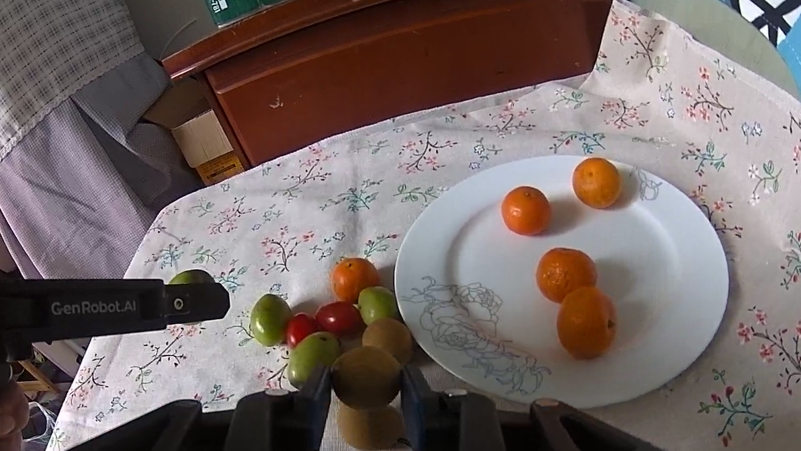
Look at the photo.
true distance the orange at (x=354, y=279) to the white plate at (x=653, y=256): 18.6 centimeters
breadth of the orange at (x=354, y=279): 3.1 centimeters
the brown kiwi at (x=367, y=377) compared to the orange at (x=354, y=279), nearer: the brown kiwi
